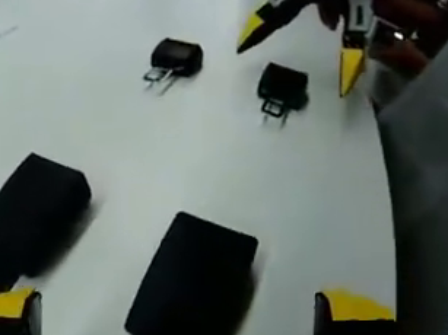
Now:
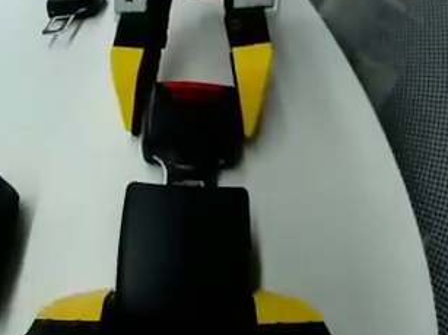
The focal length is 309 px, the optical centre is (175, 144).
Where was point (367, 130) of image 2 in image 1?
[382, 225]
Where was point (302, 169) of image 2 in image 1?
[315, 242]
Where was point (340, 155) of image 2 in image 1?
[351, 239]
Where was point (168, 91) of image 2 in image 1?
moved
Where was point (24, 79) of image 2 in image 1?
[119, 109]
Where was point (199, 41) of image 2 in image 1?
[267, 119]
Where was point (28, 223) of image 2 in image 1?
[92, 216]
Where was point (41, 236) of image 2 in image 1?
[99, 229]
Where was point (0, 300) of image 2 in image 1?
[50, 261]
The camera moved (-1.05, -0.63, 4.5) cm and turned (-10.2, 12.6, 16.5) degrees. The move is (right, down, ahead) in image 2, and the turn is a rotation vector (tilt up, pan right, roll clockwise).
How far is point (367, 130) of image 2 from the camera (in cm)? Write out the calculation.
Same point in image 1: (382, 225)
Lens distortion: too large to triangulate
Estimated depth ≈ 17.3 cm
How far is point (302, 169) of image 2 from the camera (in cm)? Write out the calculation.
Same point in image 1: (315, 242)
Lens distortion: too large to triangulate
Estimated depth ≈ 15.6 cm
